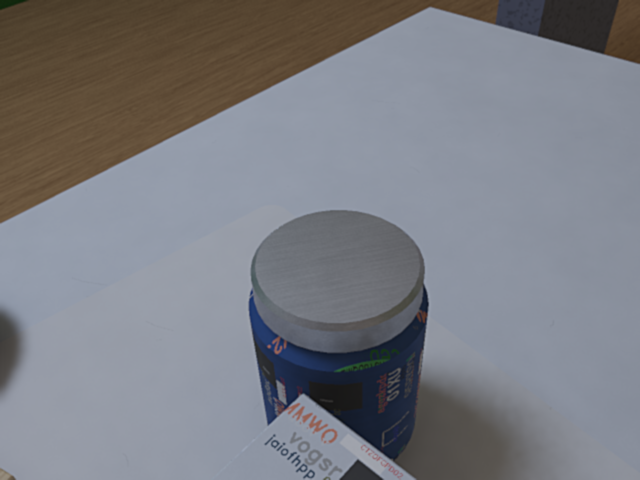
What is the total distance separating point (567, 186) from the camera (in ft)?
1.386

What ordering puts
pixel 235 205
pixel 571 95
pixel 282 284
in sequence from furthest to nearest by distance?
pixel 571 95 > pixel 235 205 > pixel 282 284

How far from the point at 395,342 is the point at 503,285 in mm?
158

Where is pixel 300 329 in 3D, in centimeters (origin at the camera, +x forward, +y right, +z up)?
(20.6, -0.7, -3.0)

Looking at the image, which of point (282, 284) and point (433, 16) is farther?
point (433, 16)

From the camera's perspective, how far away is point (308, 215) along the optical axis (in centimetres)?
24.6

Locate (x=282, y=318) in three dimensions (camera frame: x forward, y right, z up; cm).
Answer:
(20.7, -1.3, -2.7)

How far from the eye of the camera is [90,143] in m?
1.658

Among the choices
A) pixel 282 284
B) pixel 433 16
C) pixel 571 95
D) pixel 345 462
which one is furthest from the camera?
pixel 433 16

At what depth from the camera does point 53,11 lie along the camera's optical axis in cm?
242.1

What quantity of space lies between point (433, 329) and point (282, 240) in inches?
5.17

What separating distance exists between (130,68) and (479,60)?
65.78 inches

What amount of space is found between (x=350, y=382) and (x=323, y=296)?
0.107 ft

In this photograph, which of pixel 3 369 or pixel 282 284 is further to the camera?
pixel 3 369

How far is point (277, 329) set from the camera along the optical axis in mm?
214

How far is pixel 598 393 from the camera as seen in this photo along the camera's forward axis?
0.296 m

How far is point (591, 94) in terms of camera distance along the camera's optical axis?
1.701 feet

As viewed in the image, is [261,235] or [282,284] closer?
[282,284]

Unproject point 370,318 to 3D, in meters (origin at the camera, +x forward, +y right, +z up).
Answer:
(0.203, 0.017, -0.026)

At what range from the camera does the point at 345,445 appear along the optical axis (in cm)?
19.8

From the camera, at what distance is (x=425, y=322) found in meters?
0.227

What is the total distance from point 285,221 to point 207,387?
0.135 metres

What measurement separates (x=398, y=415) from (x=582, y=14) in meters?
1.581
